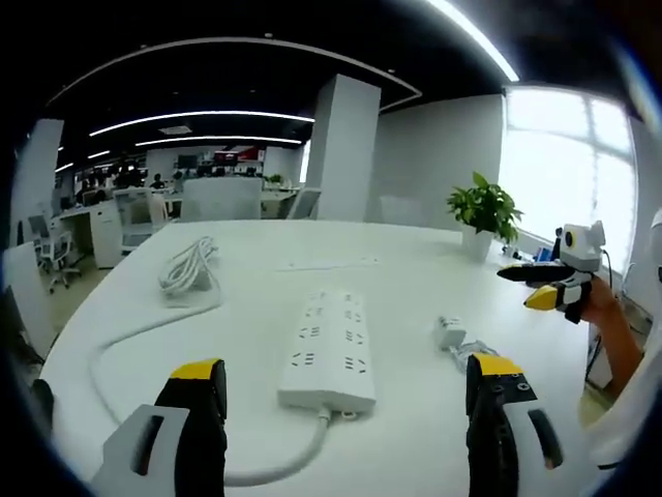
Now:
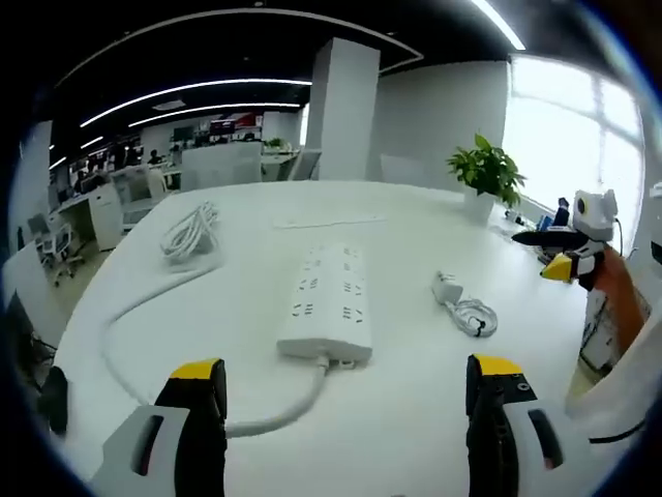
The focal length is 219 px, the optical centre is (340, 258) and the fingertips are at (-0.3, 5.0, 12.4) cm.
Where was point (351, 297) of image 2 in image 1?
[353, 347]
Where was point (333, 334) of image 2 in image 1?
[335, 386]
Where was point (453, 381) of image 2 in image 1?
[456, 429]
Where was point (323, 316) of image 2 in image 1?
[325, 366]
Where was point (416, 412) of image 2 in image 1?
[419, 461]
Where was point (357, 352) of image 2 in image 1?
[360, 404]
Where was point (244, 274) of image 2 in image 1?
[243, 317]
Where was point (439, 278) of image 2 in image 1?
[441, 323]
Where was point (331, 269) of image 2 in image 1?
[332, 317]
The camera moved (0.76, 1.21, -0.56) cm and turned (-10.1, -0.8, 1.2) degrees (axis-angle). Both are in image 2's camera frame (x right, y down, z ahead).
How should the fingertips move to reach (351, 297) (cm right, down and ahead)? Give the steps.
Same point in image 1: (353, 347)
Lens distortion: small
Without the rotation = (353, 347) rotated by (10.1, 0.8, -1.2) degrees = (357, 304)
Parallax in y = 304 - 297 = 7 px, too small to triangulate
Depth by eye: about 24.6 cm
Right of the camera = (x - centre x) * depth / focal length = (351 - 340) * 24.6 / 219 = 1.2 cm
Down from the camera = (y - centre y) * depth / focal length = (297 - 258) * 24.6 / 219 = 4.4 cm
Offset = (right, down, depth) - fingertips = (1.2, 4.4, 24.6) - (-0.3, 5.0, 12.4) = (1.5, -0.6, 12.2) cm
Is that point where the fingertips would close? no
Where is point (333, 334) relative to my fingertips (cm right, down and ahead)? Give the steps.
Same point in image 1: (335, 386)
Lens distortion: too large to triangulate
Depth by eye: about 19.1 cm
Right of the camera: about -0.7 cm
Down from the camera: about 6.9 cm
Offset = (right, down, depth) - fingertips = (-0.7, 6.9, 19.1) - (-0.3, 5.0, 12.4) = (-0.4, 1.9, 6.7) cm
Is that point where the fingertips would close? no
